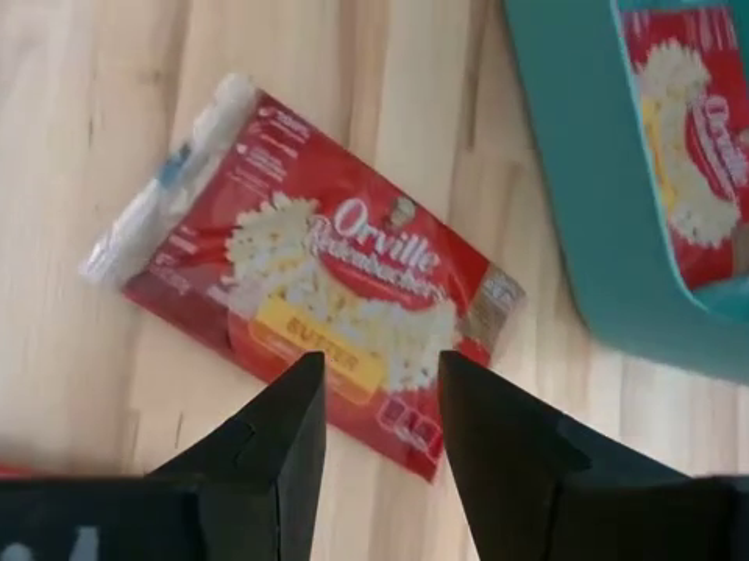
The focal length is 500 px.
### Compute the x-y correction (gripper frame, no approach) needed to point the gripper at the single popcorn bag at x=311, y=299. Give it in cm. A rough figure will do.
Left 2 cm, down 3 cm.

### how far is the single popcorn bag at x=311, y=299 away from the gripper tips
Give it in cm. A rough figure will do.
11 cm.

